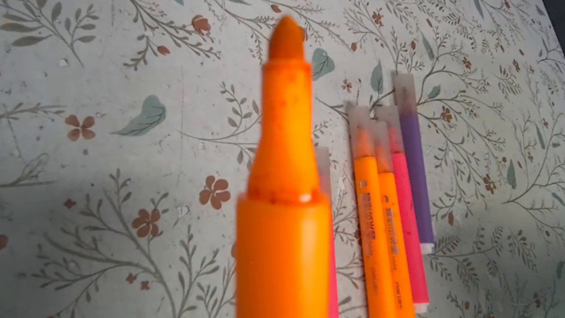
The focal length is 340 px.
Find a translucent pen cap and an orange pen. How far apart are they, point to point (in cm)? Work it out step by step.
Translucent pen cap: pixel (385, 112), depth ≈ 25.9 cm
Orange pen: pixel (284, 205), depth ≈ 5.0 cm
Difference across the image ≈ 8.6 cm
Depth difference = 25.9 - 5.0 = 20.9 cm
Distance = sqrt(difference across the image^2 + depth difference^2) = sqrt(8.6^2 + 20.9^2) = 22.6 cm
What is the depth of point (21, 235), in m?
0.131
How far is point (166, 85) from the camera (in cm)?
18.0
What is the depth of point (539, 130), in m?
0.423
